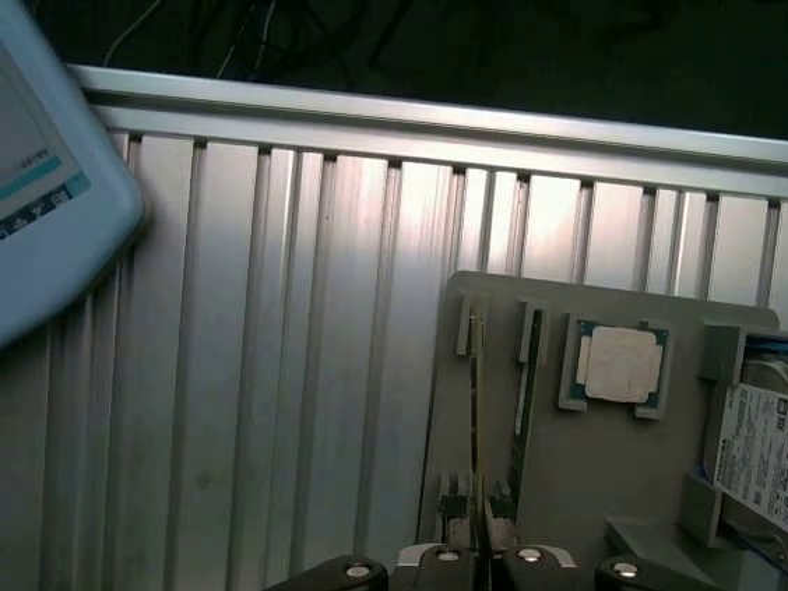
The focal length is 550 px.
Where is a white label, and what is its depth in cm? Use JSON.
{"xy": [764, 432], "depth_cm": 27.5}
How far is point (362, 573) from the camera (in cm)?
10.1
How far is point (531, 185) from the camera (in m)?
0.340
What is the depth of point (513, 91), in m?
1.114
